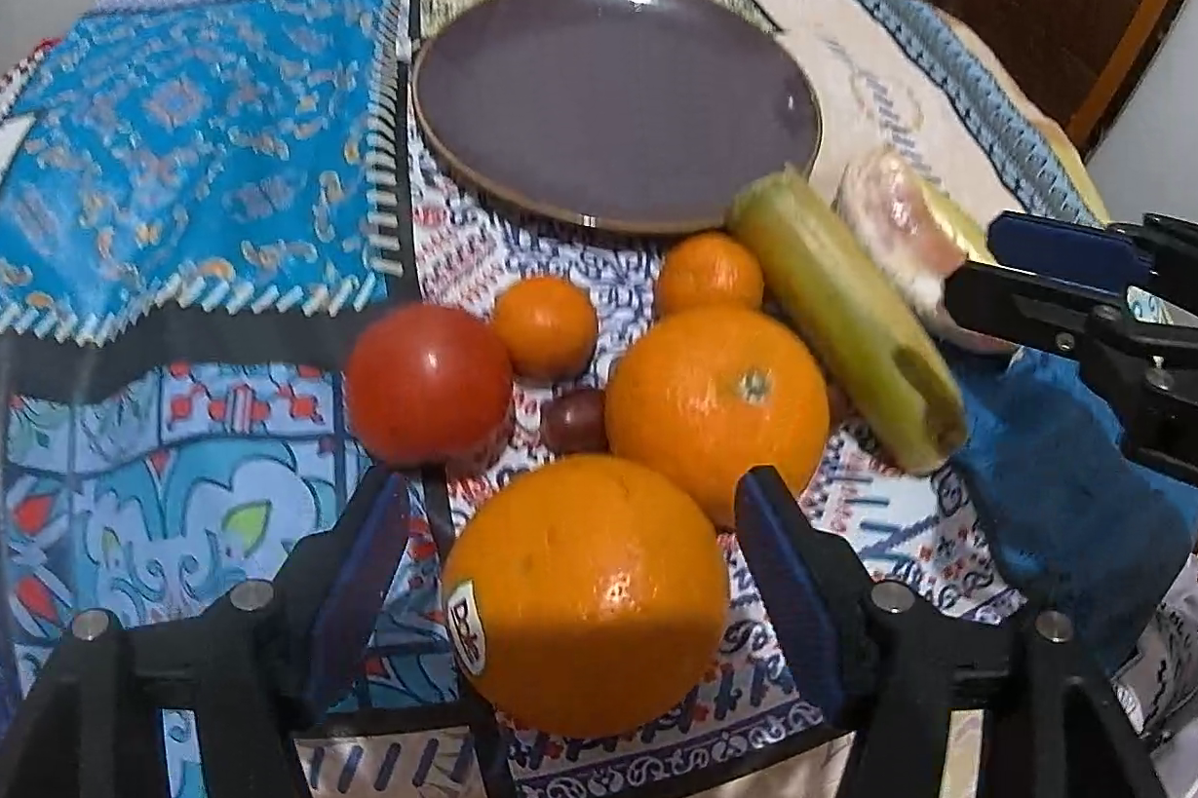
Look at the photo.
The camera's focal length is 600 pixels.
Which is the more faraway one, the patchwork cloth or the purple plate?
the purple plate
In this image, which is closer: the tomato at (429, 377) or the large stickered orange at (586, 589)?
the large stickered orange
Measured side to side, is the tomato at (429, 377) larger than 3 cm?
yes
